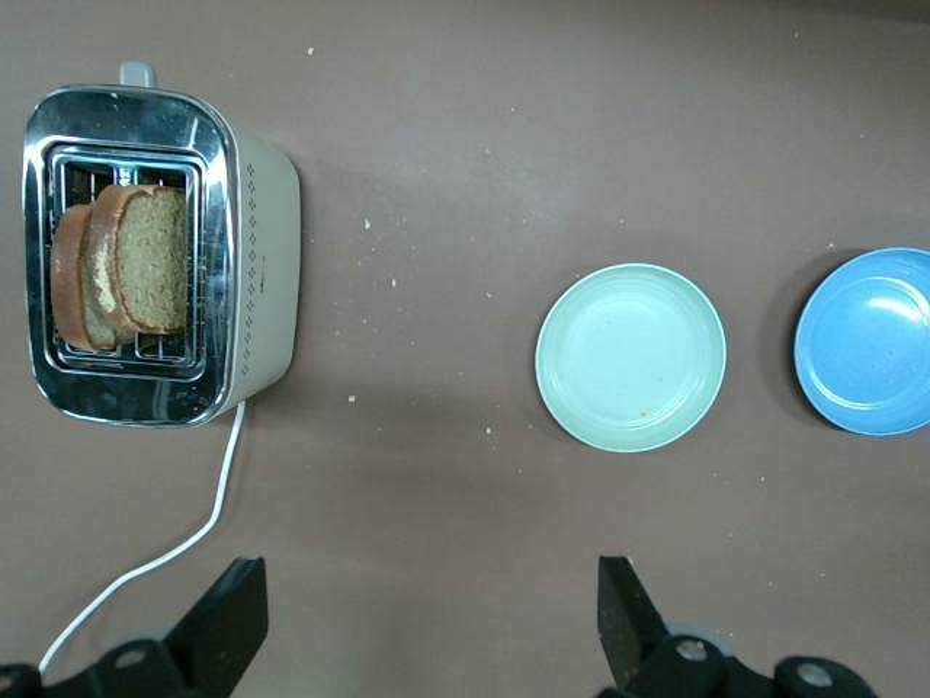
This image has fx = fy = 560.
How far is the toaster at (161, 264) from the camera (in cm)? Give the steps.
Actual size ~ 24.4 cm
Opposite edges: (161, 89), (161, 425)
Apparent size = 425 - 89 = 336 px
Distance from the camera = focal length * actual size / apparent size = 560 * 24.4 / 336 = 40.7 cm
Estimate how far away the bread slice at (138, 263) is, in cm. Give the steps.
Actual size ~ 10.0 cm
Opposite edges: (138, 186), (138, 332)
Apparent size = 332 - 186 = 146 px
Distance from the camera = focal length * actual size / apparent size = 560 * 10.0 / 146 = 38.4 cm
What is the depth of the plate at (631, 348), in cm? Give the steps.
Actual size ~ 20.0 cm
Opposite edges: (562, 426), (699, 289)
Apparent size = sqrt((699 - 562)**2 + (426 - 289)**2) = 194 px
Distance from the camera = focal length * actual size / apparent size = 560 * 20.0 / 194 = 57.7 cm
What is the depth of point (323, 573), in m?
0.64
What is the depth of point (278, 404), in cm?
61.0
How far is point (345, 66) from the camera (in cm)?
55.8
